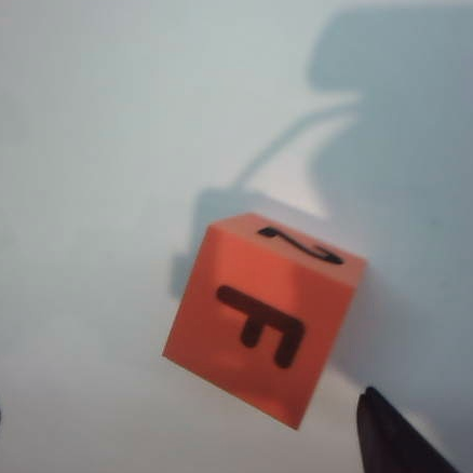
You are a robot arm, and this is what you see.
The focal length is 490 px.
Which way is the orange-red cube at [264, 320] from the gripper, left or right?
Right
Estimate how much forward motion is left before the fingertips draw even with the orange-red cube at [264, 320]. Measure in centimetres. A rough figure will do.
Approx. 5 centimetres
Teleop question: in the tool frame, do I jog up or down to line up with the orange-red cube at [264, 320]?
Down
